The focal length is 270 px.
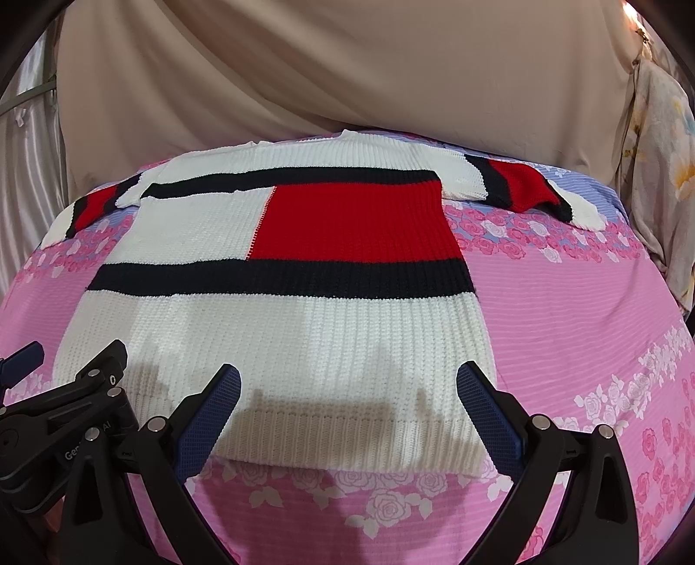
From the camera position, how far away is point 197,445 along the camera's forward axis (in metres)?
0.067

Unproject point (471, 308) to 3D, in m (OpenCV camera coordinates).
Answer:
(0.109, 0.012, 0.216)

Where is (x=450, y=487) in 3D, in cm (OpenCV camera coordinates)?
(6.8, 12.5, 13.3)

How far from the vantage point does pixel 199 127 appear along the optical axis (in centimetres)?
45.6

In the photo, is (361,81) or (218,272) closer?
(218,272)

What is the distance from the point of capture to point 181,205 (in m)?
0.335

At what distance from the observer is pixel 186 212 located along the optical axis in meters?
0.326

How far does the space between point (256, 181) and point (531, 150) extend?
576 mm

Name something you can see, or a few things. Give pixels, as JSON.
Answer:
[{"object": "ribbed hem band", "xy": [330, 435]}]

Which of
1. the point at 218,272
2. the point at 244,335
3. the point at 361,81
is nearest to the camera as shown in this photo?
the point at 244,335

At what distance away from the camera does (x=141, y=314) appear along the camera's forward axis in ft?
0.692

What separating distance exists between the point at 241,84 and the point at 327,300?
0.493 metres

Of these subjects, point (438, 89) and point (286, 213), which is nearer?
point (286, 213)

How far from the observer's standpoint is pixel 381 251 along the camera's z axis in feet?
0.887

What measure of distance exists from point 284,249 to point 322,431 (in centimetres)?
18.3

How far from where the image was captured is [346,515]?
0.412ft

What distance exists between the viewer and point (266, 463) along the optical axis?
0.461ft

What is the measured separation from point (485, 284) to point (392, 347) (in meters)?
0.133
